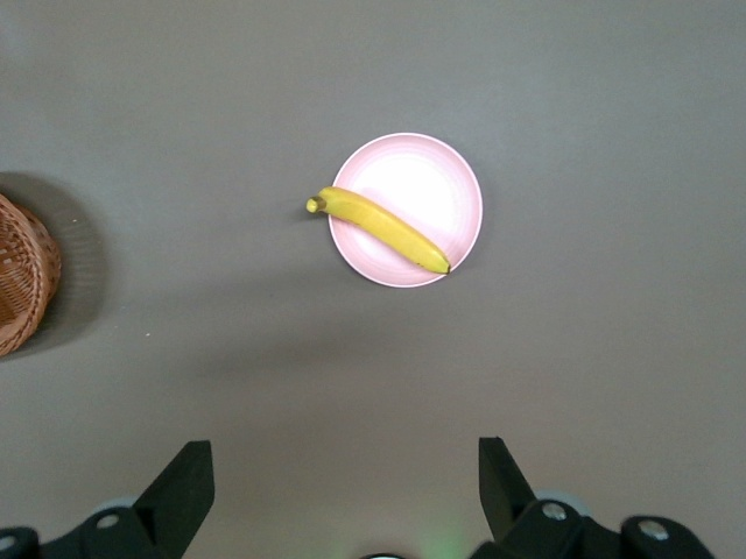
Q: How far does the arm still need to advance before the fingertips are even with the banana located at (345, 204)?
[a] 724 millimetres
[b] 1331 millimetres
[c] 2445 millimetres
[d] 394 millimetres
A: d
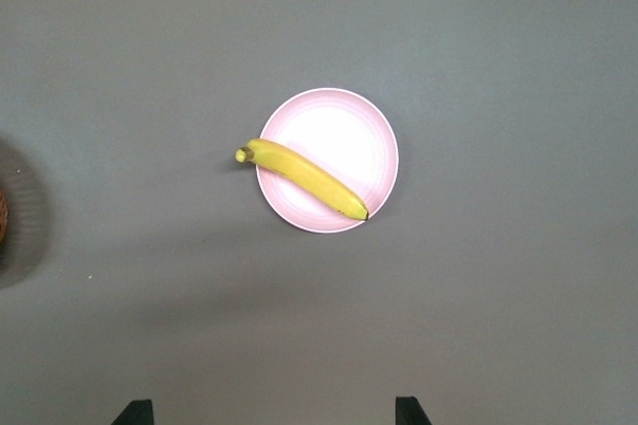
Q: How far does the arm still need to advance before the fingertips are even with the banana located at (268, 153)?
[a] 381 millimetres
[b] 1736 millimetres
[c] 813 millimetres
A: a
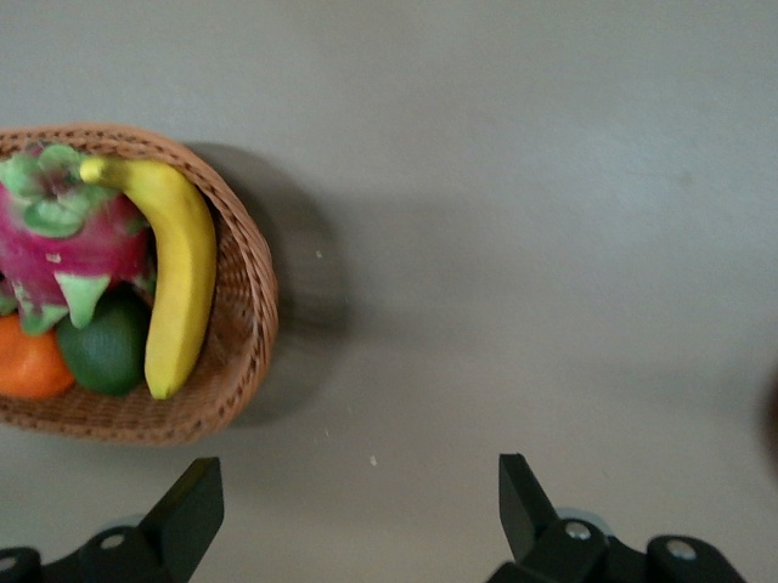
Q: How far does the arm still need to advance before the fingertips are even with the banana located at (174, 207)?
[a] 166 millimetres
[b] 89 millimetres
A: a
